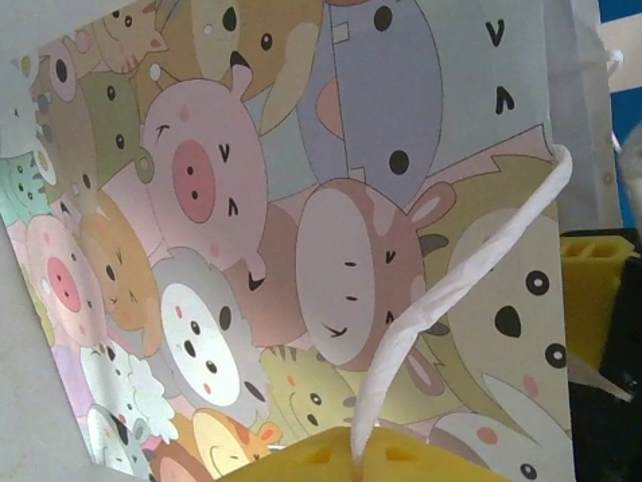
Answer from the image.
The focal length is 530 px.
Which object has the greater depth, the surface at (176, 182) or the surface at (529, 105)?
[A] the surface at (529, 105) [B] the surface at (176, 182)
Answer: [B] the surface at (176, 182)
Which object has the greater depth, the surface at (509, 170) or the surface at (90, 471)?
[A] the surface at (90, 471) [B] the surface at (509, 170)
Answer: [A] the surface at (90, 471)
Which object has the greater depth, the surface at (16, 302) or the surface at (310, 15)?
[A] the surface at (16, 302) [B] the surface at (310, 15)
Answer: [A] the surface at (16, 302)
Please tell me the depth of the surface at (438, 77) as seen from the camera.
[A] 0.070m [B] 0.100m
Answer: [B] 0.100m
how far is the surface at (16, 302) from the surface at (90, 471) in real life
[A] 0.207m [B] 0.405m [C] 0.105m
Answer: [C] 0.105m
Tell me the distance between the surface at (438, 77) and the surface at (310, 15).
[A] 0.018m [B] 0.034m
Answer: [B] 0.034m
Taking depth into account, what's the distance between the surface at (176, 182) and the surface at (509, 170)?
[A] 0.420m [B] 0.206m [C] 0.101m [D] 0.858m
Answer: [C] 0.101m
